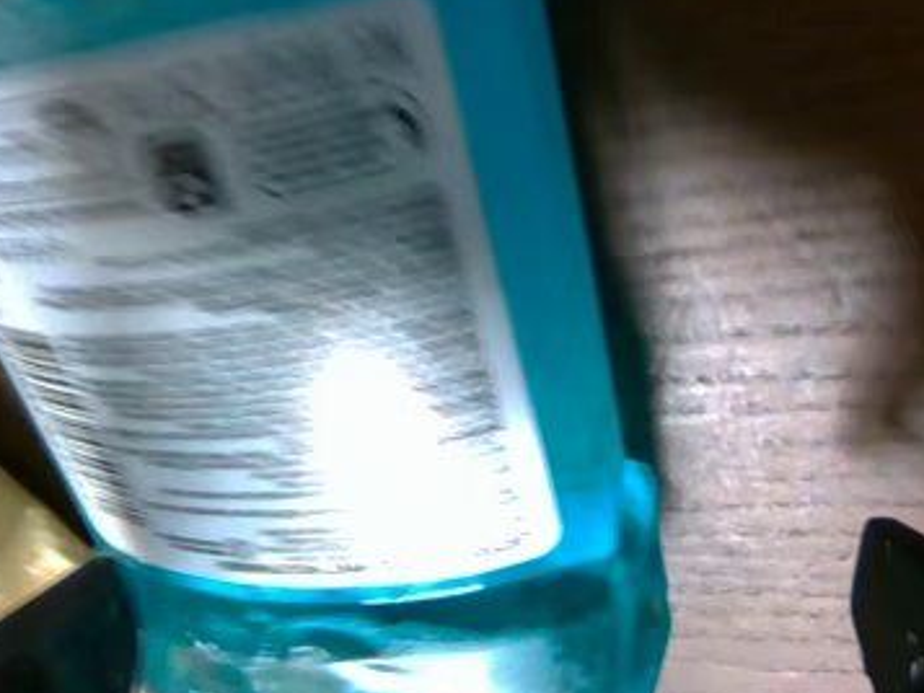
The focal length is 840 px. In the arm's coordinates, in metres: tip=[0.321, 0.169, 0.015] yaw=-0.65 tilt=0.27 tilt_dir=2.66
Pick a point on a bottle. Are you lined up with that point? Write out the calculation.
Bottle: at (187, 50)
Spot straight below the gripper: (469, 612)
Error right in the picture ≈ -0.018 m
Error up in the picture ≈ 0.063 m
Picture right, in the arm's axes = (cos(yaw), sin(yaw)) = (cos(-0.65), sin(-0.65)) = (0.796, -0.605)
Picture up, in the arm's axes = (-sin(yaw), cos(yaw)) = (0.605, 0.796)
Move = error right × picture right + error up × picture up = -0.018 × (0.796, -0.605) + 0.063 × (0.605, 0.796) = (0.024, 0.061) m
New position = tip + move = (0.321, 0.169) + (0.024, 0.061) = (0.345, 0.230) m
Length of the move = √(0.024² + 0.061²) = 0.066 m
Lined up (within 0.02 m)? 0.066 ≥ 0.02, so no
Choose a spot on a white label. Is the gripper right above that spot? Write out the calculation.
White label: at (195, 192)
Spot straight below the gripper: (469, 612)
Error right in the picture ≈ -0.019 m
Error up in the picture ≈ 0.052 m
Picture right, in the arm's axes = (cos(yaw), sin(yaw)) = (cos(-0.65), sin(-0.65)) = (0.796, -0.605)
Picture up, in the arm's axes = (-sin(yaw), cos(yaw)) = (0.605, 0.796)
Move = error right × picture right + error up × picture up = -0.019 × (0.796, -0.605) + 0.052 × (0.605, 0.796) = (0.016, 0.053) m
New position = tip + move = (0.321, 0.169) + (0.016, 0.053) = (0.337, 0.222) m
Length of the move = √(0.016² + 0.053²) = 0.055 m
Lined up (within 0.02 m)? 0.055 ≥ 0.02, so no
